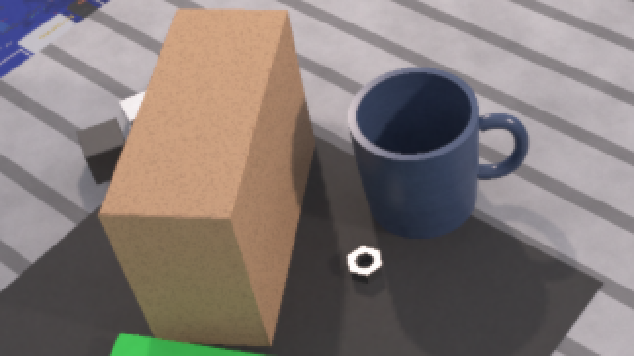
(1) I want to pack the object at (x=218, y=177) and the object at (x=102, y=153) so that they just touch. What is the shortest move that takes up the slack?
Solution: about 53 mm
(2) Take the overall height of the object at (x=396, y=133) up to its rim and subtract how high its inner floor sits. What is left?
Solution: about 72 mm
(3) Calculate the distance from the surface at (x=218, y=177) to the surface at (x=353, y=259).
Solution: about 131 mm
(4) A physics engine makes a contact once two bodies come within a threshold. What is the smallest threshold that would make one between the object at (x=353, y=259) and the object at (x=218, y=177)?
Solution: about 40 mm
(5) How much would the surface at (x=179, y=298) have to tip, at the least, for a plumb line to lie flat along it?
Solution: about 0°
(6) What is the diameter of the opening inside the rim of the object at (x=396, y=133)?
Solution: about 72 mm
